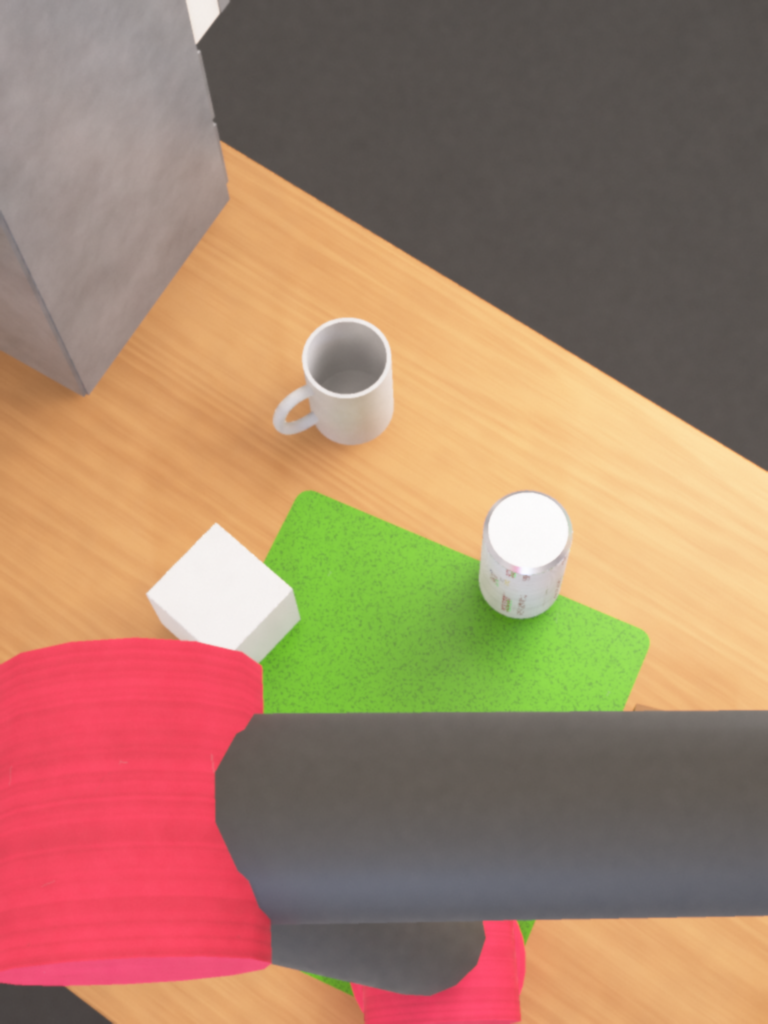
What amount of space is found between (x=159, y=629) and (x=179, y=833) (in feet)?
2.563

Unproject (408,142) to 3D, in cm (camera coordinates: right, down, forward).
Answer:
(3.3, -49.4, 220.4)

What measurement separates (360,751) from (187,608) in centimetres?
68.1

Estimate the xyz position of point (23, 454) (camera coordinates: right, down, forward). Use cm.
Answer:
(-30.1, -4.8, 137.8)

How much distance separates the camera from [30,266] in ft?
3.895

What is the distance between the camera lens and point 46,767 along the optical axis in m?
0.556

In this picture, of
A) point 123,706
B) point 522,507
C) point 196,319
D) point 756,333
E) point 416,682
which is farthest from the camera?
point 756,333

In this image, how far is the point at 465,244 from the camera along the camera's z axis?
2.149 m

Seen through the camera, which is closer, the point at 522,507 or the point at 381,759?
the point at 381,759

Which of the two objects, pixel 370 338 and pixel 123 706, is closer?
pixel 123 706

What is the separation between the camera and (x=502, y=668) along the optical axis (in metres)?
1.303

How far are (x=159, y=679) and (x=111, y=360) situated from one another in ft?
2.856

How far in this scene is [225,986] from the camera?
1226 millimetres

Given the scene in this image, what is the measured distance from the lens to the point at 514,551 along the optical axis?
47.54 inches

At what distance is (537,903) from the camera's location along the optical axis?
57.8 cm

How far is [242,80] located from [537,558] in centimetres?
124.9

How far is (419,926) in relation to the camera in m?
0.863
